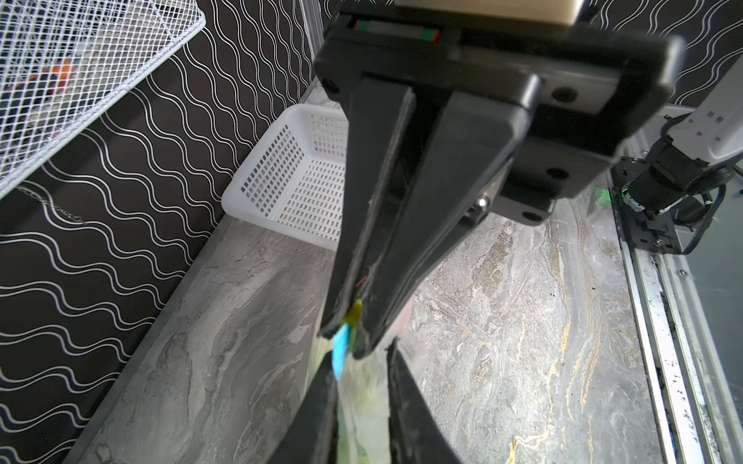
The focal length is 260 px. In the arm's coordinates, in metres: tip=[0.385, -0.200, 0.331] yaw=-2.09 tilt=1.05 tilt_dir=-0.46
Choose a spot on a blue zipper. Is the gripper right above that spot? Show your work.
Blue zipper: at (341, 356)
Spot straight below the gripper: (362, 366)
Offset right in the picture: about -0.005 m
Offset up in the picture: about 0.001 m
Picture right, in the arm's axes = (cos(yaw), sin(yaw)) = (cos(-2.09), sin(-2.09)) = (-0.496, -0.868)
Picture up, in the arm's axes = (-sin(yaw), cos(yaw)) = (0.868, -0.496)
Move = offset right * picture right + offset up * picture up = -0.005 * (-0.496, -0.868) + 0.001 * (0.868, -0.496) = (0.003, 0.004) m
Goal = tip + move = (0.385, -0.200) + (0.003, 0.004) = (0.388, -0.196) m
Length of the move = sqrt(0.003^2 + 0.004^2) = 0.005 m
Lined up (within 0.02 m)? 0.005 < 0.02, so yes
